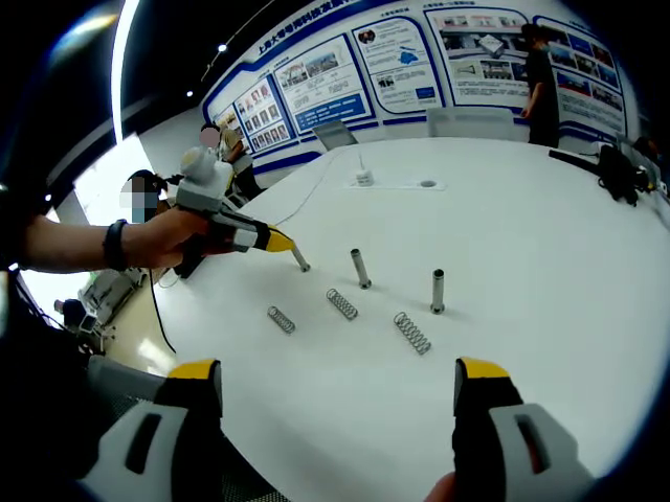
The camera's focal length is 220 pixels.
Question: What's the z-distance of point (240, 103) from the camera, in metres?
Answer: 2.682 m

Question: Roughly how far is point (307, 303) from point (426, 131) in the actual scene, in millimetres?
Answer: 2187 mm

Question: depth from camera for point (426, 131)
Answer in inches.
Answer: 70.4 in

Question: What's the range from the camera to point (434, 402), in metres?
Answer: 0.153 m

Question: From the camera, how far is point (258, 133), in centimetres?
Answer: 298.3 cm

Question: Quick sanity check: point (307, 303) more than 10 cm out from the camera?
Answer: yes

